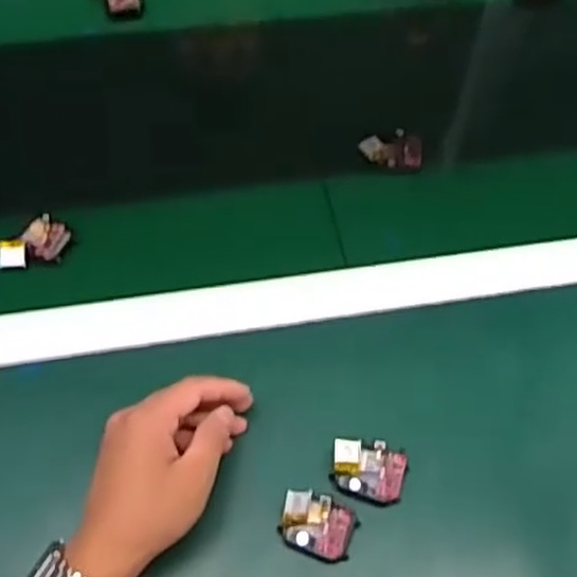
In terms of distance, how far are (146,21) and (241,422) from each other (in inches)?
17.63

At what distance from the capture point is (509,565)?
0.497 metres

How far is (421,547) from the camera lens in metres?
0.498

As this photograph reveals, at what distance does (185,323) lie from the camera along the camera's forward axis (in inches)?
23.45

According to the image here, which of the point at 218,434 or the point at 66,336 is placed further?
the point at 66,336

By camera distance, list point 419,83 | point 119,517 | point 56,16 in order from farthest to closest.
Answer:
point 419,83
point 56,16
point 119,517

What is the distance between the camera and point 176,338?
58.8cm

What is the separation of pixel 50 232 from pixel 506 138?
27.80 inches

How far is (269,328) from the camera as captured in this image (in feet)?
1.931

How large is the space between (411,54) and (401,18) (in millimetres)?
42

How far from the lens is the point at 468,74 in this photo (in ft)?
3.379

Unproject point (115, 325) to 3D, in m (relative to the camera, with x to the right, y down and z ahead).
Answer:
(-0.131, 0.028, 0.596)

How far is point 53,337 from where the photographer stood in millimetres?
585

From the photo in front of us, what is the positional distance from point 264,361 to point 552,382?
0.221 metres

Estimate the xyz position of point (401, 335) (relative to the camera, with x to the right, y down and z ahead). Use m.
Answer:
(0.086, 0.035, 0.583)

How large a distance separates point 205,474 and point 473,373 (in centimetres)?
22.0

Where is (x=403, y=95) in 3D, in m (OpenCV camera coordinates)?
(0.137, -0.228, 0.917)

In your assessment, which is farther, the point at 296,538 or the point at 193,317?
the point at 193,317

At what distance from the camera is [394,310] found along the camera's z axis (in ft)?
1.957

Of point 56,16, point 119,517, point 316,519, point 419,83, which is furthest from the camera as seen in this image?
point 419,83

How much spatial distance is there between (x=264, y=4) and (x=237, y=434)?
475 millimetres

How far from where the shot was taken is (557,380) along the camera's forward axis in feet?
1.925
